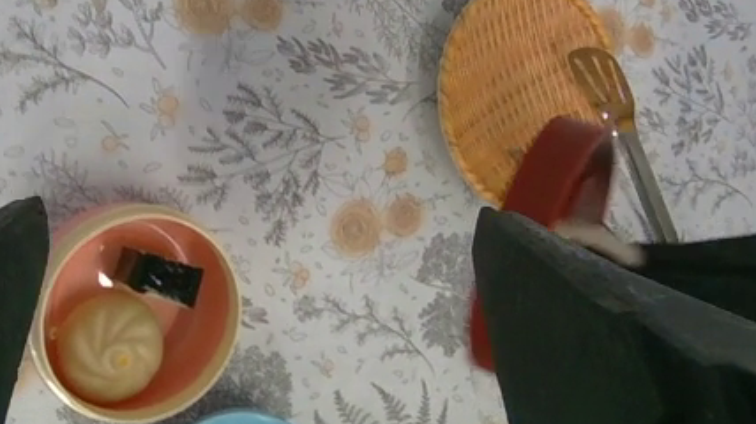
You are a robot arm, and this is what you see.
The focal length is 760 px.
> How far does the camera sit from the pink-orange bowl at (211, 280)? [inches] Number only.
17.1
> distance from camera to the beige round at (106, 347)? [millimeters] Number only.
404
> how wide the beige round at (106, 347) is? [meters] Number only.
0.056
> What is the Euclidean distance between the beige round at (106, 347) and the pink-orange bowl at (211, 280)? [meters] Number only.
0.068
